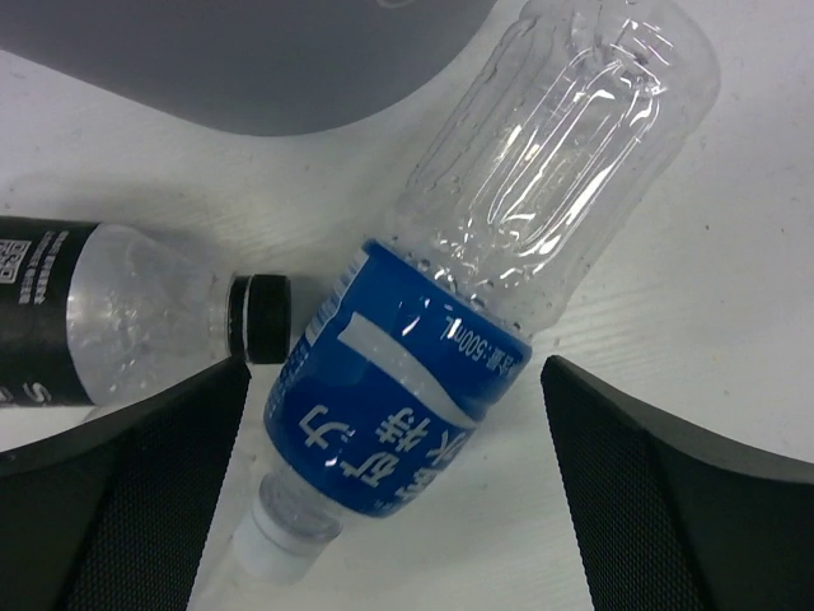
<question>A vertical line sweeps across the photo from right to left. Which does it reach last, the blue-labelled bottle at (592, 92) or the dark label at (41, 251)?</question>
<answer>the dark label</answer>
<question>Sweeping the blue-labelled bottle at (592, 92) farther from the dark label at (41, 251): fingers go on which side of the blue-labelled bottle at (592, 92), right or left, in the camera view?</question>
<answer>left</answer>
